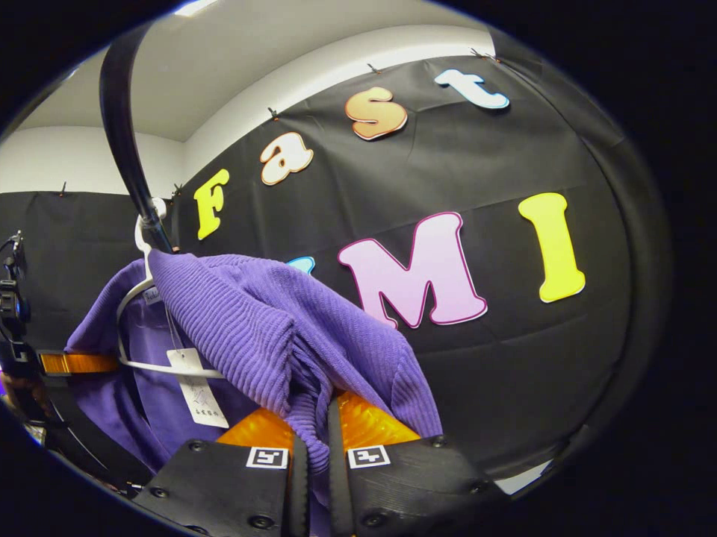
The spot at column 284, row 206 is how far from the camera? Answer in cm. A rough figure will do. About 72 cm
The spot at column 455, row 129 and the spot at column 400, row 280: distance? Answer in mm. About 508 mm
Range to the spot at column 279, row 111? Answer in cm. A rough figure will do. About 80 cm
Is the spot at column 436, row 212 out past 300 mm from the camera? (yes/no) Yes
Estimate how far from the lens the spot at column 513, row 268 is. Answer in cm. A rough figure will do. About 48 cm
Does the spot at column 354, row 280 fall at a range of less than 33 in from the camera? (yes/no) Yes
